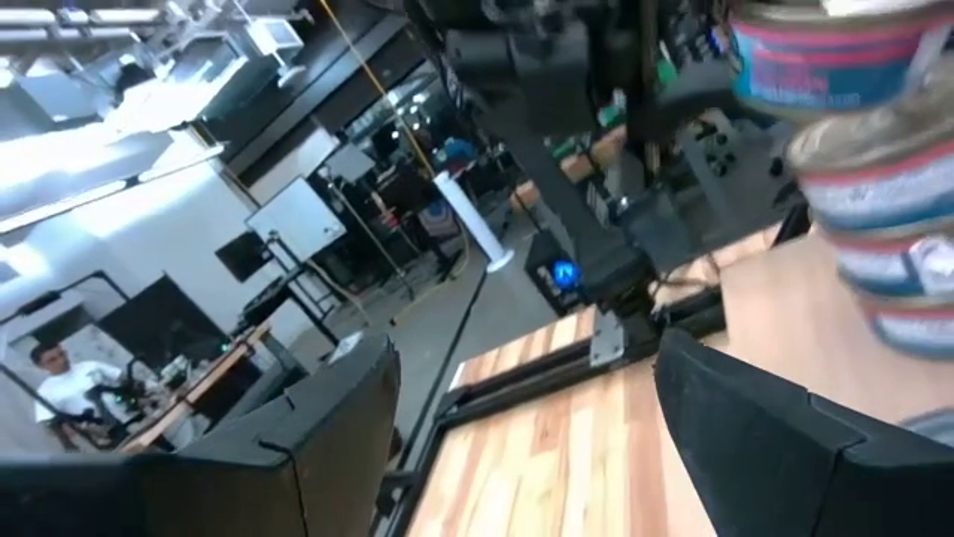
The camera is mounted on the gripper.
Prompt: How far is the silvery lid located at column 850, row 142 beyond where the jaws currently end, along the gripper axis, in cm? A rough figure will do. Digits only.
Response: 12

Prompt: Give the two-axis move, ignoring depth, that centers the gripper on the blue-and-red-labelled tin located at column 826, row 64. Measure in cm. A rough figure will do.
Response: right: 13, up: 7

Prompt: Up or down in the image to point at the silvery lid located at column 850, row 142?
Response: up

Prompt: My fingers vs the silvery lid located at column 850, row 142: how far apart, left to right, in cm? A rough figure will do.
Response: right: 15

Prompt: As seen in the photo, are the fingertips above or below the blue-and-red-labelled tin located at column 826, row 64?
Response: below

